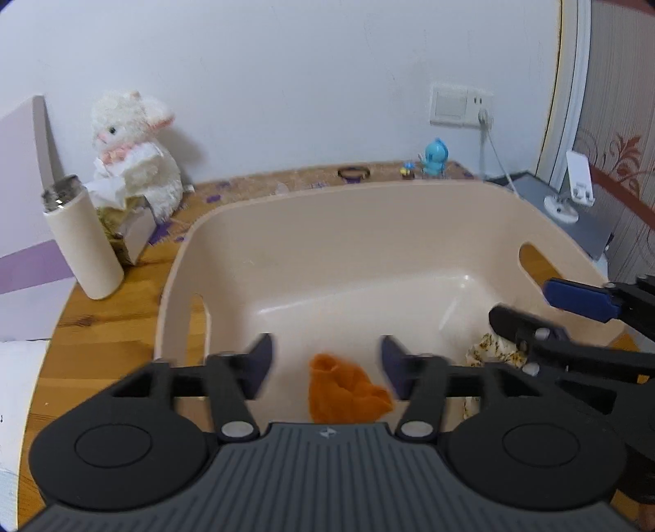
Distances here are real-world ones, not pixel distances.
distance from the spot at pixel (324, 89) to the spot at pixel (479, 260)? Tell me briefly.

About 406 millimeters.

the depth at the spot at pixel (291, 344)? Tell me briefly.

Roughly 272 millimeters.

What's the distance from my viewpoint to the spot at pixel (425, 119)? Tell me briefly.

Maybe 567 millimeters.

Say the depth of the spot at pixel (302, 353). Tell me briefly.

Roughly 264 millimeters.

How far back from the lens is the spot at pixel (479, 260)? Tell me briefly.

Depth: 309 millimeters.

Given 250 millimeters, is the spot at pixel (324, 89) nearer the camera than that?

No

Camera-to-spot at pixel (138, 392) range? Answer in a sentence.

It's 77 millimeters away.

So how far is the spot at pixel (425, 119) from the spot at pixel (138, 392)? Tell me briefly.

Estimated: 657 millimeters.

